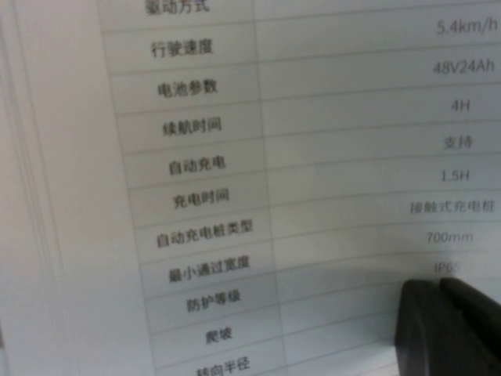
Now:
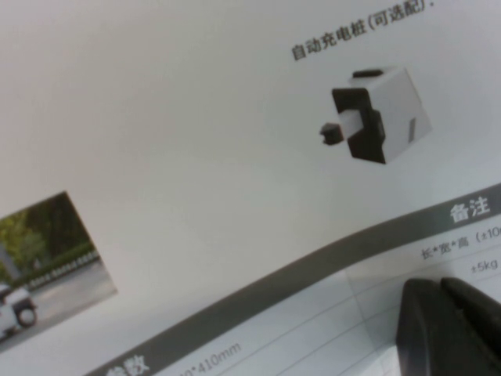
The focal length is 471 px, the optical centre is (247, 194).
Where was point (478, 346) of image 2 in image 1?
on the gripper
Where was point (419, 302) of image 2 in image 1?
on the gripper
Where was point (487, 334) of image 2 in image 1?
on the gripper
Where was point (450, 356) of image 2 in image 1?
on the gripper
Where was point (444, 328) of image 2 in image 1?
on the gripper
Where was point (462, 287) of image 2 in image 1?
on the gripper
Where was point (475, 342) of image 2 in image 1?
on the gripper
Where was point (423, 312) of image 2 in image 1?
on the gripper
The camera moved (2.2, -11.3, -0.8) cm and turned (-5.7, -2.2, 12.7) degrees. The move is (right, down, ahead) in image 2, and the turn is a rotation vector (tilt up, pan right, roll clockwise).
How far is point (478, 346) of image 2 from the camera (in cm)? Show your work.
Match in image 1: it moves with the camera, so can't triangulate
Depth by eye: about 8.2 cm
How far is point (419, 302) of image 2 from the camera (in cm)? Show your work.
Match in image 1: it moves with the camera, so can't triangulate
Depth by eye: about 9.9 cm
